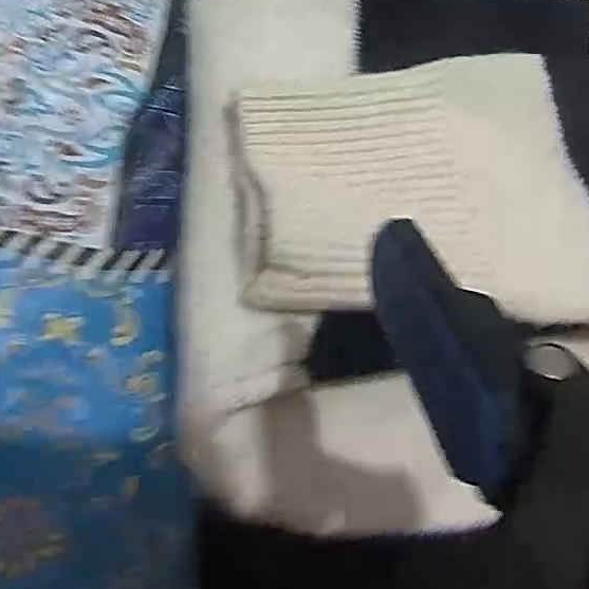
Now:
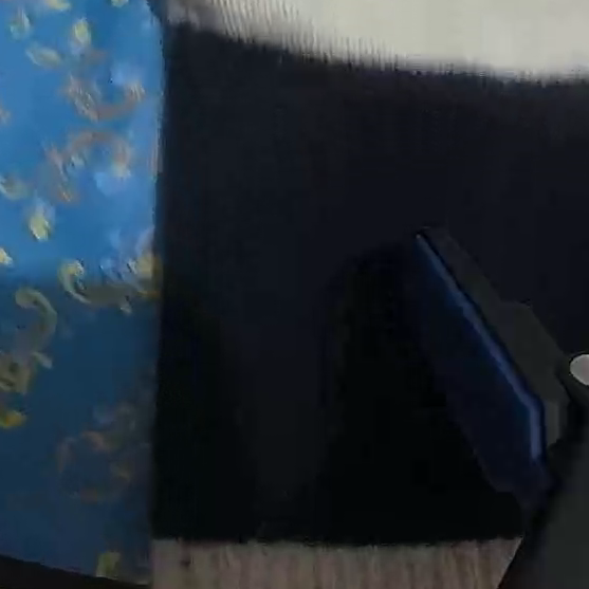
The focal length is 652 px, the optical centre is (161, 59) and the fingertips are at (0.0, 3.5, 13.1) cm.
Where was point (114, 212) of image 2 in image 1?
out of view
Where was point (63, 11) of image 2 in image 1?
[112, 465]
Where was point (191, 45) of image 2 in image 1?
[215, 515]
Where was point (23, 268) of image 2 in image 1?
out of view
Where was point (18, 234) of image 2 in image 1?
out of view
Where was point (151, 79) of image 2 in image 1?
[187, 541]
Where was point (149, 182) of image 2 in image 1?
out of view
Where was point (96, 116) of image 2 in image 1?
[146, 553]
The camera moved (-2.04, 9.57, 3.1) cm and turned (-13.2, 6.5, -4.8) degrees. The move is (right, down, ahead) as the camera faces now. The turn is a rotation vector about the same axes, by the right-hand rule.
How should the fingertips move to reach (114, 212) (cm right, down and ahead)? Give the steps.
In image 1: out of view, so can't triangulate
Depth ≈ 14.2 cm
Right of the camera = (x - centre x) × depth / focal length = (114 - 161) × 14.2 / 652 = -1.0 cm
Down from the camera = (y - centre y) × depth / focal length = (212 - 59) × 14.2 / 652 = 3.3 cm
Offset = (right, down, depth) - fingertips = (-1.0, 3.3, 14.2) - (0.0, 3.5, 13.1) = (-1.0, -0.2, 1.1) cm
Between the fingers? maybe
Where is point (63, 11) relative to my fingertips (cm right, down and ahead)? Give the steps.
In image 1: (112, 465)
Lens distortion: too large to triangulate
Depth ≈ 16.8 cm
Right of the camera = (x - centre x) × depth / focal length = (63 - 161) × 16.8 / 652 = -2.5 cm
Down from the camera = (y - centre y) × depth / focal length = (11 - 59) × 16.8 / 652 = -1.2 cm
Offset = (right, down, depth) - fingertips = (-2.5, -1.2, 16.8) - (0.0, 3.5, 13.1) = (-2.5, -4.7, 3.7) cm
Between the fingers? no
